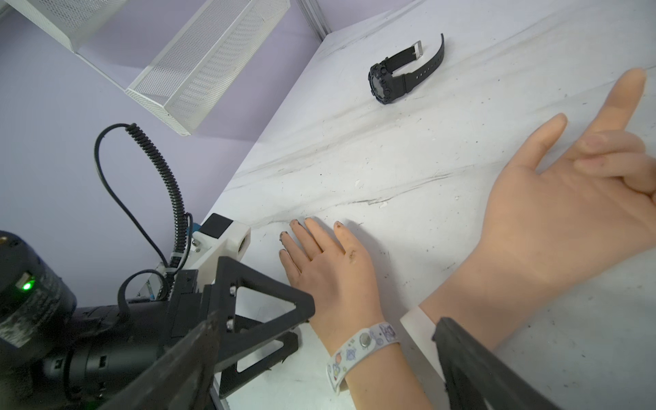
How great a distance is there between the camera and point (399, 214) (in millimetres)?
259

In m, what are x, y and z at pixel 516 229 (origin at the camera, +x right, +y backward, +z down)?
(0.137, -0.163, 0.019)

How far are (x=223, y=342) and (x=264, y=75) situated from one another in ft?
2.03

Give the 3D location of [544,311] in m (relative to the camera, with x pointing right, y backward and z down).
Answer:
(0.155, -0.161, 0.073)

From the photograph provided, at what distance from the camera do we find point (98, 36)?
0.39 metres

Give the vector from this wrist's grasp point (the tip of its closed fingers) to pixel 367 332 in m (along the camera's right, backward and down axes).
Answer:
(0.032, -0.078, 0.042)

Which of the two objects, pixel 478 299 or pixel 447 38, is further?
pixel 447 38

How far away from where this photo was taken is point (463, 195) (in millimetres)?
230

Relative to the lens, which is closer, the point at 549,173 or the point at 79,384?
the point at 79,384

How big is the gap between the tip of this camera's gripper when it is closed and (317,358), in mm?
167

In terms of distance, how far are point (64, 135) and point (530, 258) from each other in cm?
64.0

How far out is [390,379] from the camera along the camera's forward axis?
153mm

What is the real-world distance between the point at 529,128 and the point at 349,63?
37.7 cm

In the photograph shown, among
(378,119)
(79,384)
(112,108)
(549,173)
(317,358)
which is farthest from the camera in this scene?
(112,108)

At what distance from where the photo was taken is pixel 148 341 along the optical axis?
0.16m

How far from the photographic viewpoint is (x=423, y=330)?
0.508 feet

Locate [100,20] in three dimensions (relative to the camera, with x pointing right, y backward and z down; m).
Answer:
(-0.356, -0.363, -0.267)

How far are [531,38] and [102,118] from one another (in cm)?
67.1

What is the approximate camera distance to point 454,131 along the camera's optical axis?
0.27 metres

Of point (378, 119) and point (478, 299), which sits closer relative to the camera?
point (478, 299)

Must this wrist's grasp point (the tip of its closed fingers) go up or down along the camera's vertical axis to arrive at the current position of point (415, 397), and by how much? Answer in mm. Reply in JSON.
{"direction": "down", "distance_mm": 68}

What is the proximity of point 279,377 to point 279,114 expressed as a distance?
1.660 ft

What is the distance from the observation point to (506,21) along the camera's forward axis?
314 mm

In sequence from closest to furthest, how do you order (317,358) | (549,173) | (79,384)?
(79,384)
(549,173)
(317,358)

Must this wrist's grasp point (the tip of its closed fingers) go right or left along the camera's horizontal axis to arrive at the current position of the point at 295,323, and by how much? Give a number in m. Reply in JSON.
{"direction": "left", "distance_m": 0.022}

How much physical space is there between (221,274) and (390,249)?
0.541 feet

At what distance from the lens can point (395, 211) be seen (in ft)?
0.86
